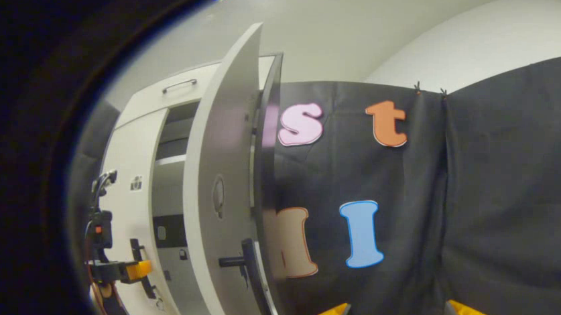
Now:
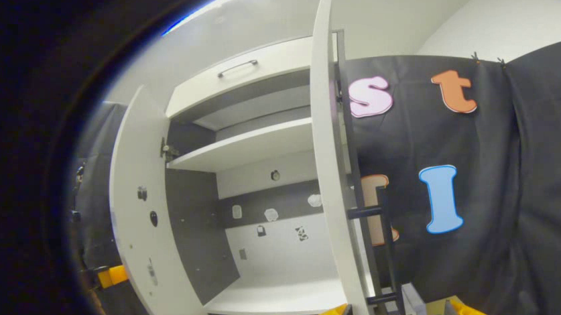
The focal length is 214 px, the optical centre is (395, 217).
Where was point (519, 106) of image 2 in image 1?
[452, 141]
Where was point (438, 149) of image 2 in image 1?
[361, 184]
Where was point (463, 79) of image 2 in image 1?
[398, 110]
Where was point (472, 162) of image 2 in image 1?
[396, 198]
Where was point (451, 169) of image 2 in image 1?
[373, 204]
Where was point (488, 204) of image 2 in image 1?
[409, 239]
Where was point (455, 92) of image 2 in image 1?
[387, 124]
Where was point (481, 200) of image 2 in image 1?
[403, 236]
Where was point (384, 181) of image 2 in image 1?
[304, 214]
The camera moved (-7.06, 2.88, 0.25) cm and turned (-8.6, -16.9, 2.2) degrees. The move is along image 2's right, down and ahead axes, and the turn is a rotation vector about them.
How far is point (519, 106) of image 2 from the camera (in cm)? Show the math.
Match in image 1: (452, 141)
Lens distortion: too large to triangulate
Depth ≈ 73.7 cm
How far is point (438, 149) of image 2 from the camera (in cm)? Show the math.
Match in image 1: (361, 184)
Lens distortion: too large to triangulate
Depth ≈ 79.9 cm
